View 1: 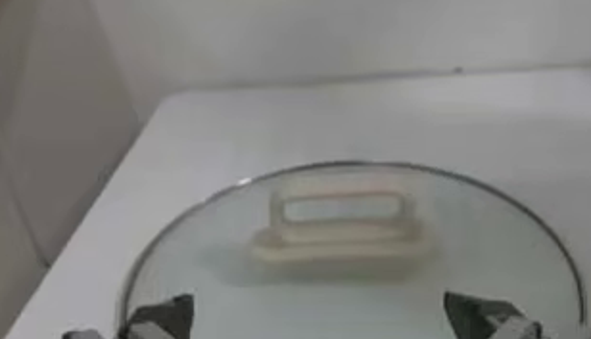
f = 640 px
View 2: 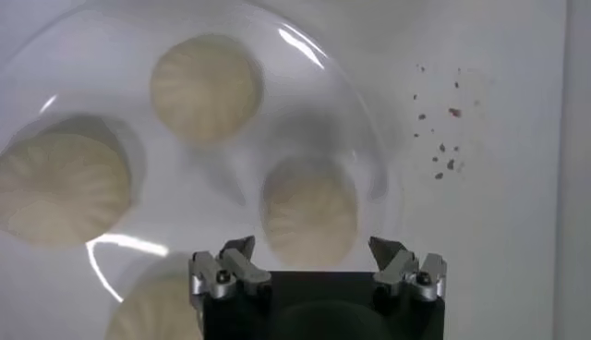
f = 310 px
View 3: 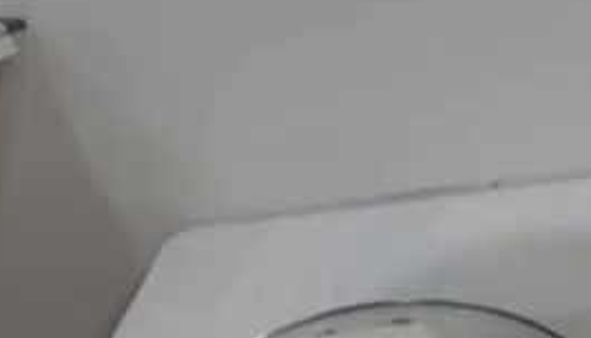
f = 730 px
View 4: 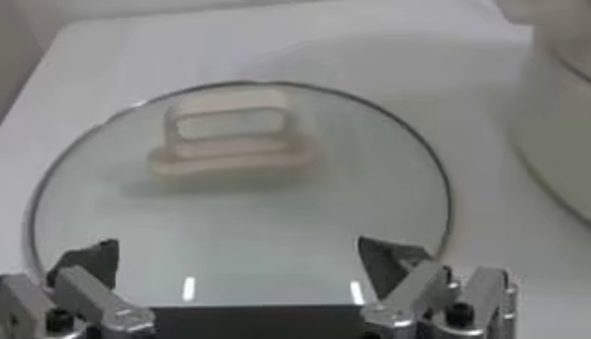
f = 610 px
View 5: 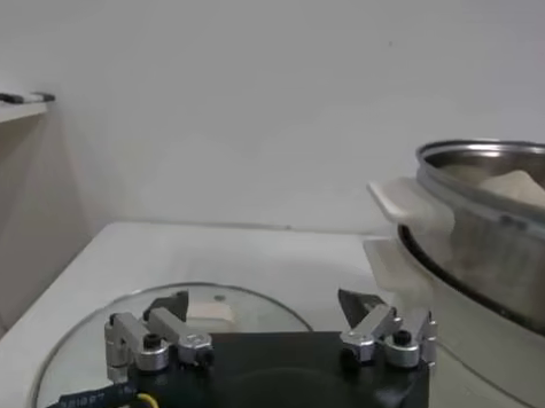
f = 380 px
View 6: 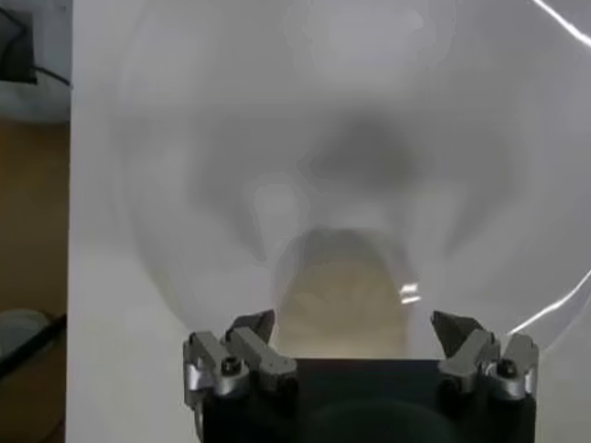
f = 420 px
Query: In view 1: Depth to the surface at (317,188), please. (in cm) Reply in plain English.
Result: Approximately 38.5 centimetres.
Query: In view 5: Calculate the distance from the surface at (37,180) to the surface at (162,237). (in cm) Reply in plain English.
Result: Around 26.1 centimetres, point to point.
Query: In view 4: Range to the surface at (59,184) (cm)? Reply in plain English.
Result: 43.4 centimetres, roughly.
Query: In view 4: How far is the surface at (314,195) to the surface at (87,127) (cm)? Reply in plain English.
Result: About 21.5 centimetres.
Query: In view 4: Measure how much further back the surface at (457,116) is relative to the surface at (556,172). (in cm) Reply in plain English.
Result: Roughly 10.6 centimetres.
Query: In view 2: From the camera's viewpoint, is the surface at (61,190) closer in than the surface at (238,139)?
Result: yes
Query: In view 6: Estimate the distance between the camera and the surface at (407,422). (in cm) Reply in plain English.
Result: The surface at (407,422) sits about 12.4 centimetres away.
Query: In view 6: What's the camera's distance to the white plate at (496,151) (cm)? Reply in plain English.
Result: Roughly 25.9 centimetres from the viewpoint.
